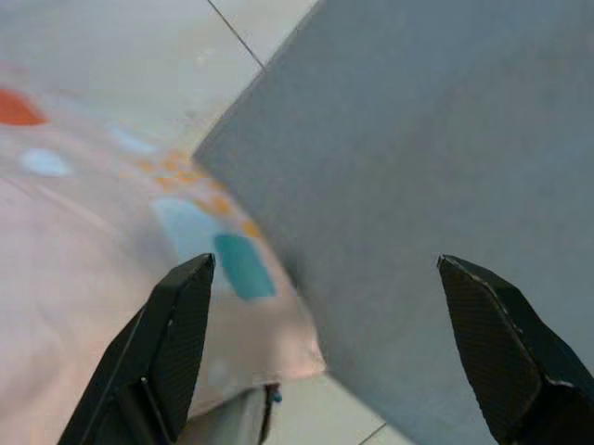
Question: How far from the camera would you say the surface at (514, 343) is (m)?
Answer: About 0.07 meters from the camera.

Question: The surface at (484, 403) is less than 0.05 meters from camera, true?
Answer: No.

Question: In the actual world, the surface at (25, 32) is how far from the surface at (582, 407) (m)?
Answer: Looks like 1.15 meters.

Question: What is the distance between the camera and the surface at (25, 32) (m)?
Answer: It's roughly 0.87 meters from the lens.

